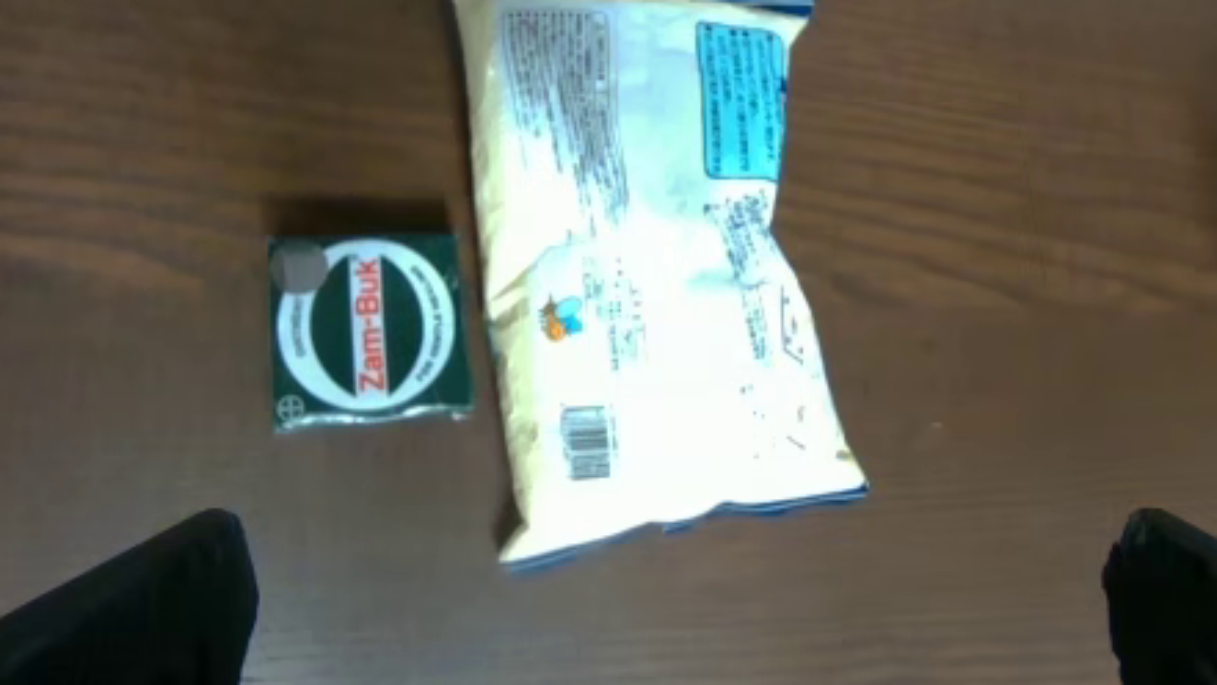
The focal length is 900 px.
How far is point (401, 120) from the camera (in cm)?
33.3
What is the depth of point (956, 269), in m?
0.41
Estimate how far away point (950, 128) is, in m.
0.42
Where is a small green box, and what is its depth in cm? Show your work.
Position in the image: (368, 291)
Endpoints: (274, 334), (464, 327)
Apparent size = √((464 − 274)² + (334 − 327)²) = 190 px
True size ≈ 6.0 cm
Distance = focal length × true size / apparent size = 900 × 6.0 / 190 = 28.4 cm
